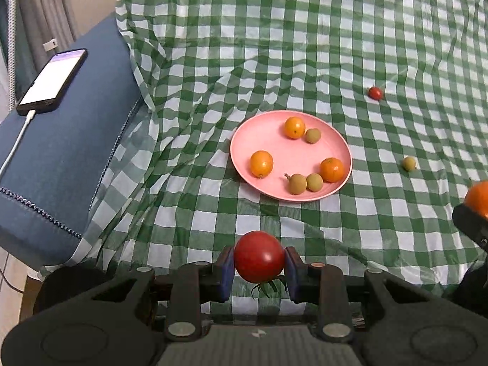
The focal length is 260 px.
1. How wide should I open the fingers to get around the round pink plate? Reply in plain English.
That'd be about 0.198 metres.
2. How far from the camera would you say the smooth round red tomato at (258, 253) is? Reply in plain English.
About 0.135 metres from the camera.
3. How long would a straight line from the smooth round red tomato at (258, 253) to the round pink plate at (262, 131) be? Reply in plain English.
Close to 0.349 metres.
